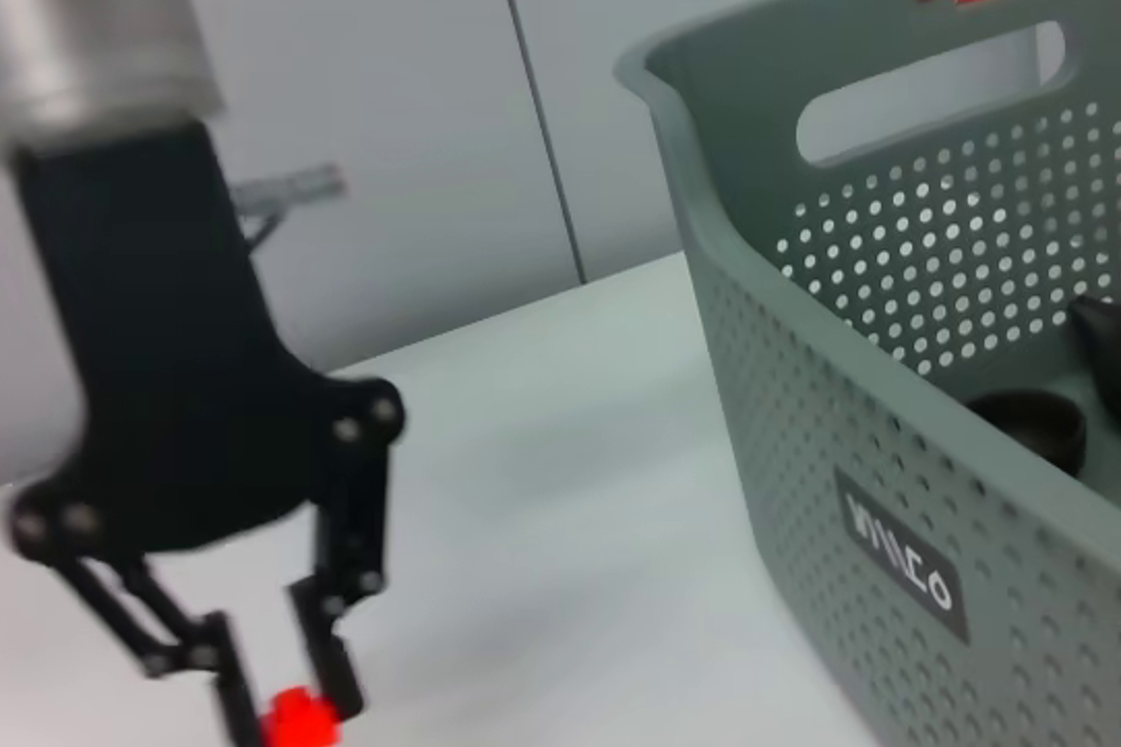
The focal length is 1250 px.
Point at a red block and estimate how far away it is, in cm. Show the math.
Position in the image: (303, 725)
Opposite edges: (263, 734), (334, 711)
Apparent size = sqrt((334 - 263)^2 + (734 - 711)^2) = 75 px
Physical size ≈ 2.0 cm
Distance = focal length * physical size / apparent size = 1250 * 2.0 / 75 = 33.3 cm
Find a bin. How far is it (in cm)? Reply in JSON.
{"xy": [971, 508], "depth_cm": 25.0}
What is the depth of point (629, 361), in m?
0.620
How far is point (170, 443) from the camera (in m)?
0.305
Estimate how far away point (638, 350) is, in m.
0.627
